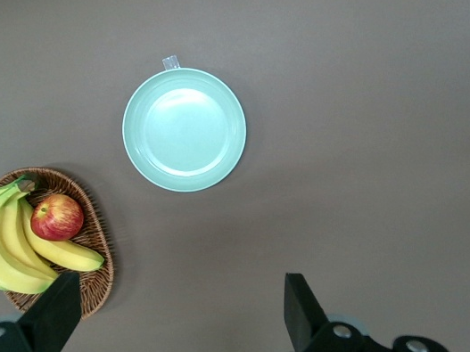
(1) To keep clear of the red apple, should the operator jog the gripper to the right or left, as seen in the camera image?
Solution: Right
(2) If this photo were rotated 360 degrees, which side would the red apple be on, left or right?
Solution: Left
